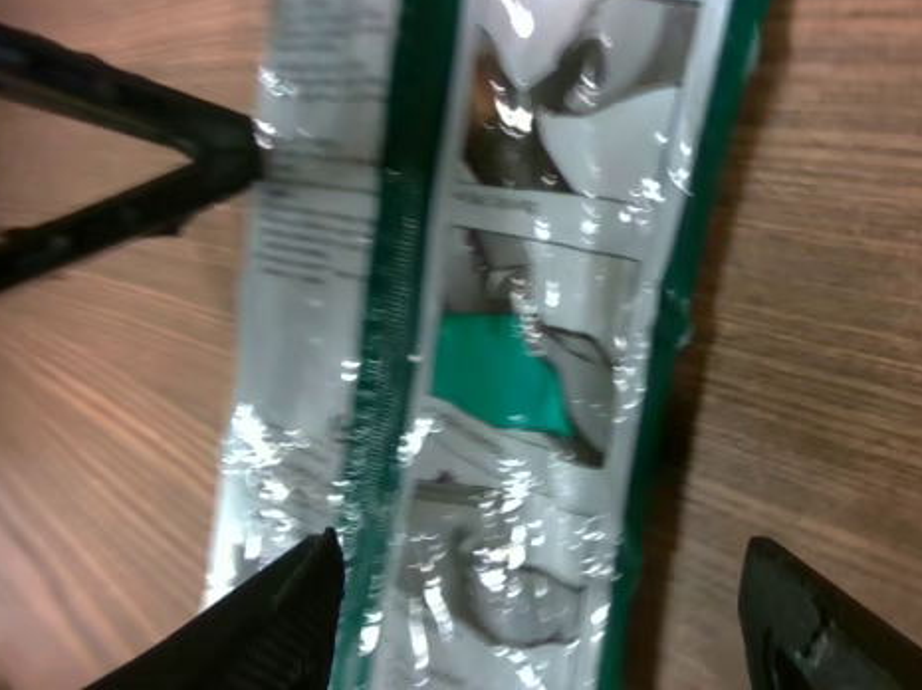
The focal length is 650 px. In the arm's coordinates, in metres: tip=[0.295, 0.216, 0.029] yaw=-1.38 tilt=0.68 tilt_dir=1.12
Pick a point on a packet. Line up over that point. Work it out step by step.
Packet: at (500, 108)
Going straight down, the gripper lands at: (618, 519)
Gap right in the picture: about -0.027 m
Gap up in the picture: about 0.077 m
Picture right, in the arm's axes = (cos(yaw), sin(yaw)) = (cos(-1.38), sin(-1.38)) = (0.190, -0.982)
Picture up, in the arm's axes = (-sin(yaw), cos(yaw)) = (0.982, 0.190)
Move = gap right * picture right + gap up * picture up = -0.027 * (0.190, -0.982) + 0.077 * (0.982, 0.190) = (0.070, 0.041) m
New position = tip + move = (0.295, 0.216) + (0.070, 0.041) = (0.365, 0.257) m
Distance to move = sqrt(0.070^2 + 0.041^2) = 0.081 m
Already lined up (within 0.02 m)? 0.081 >= 0.02, so no
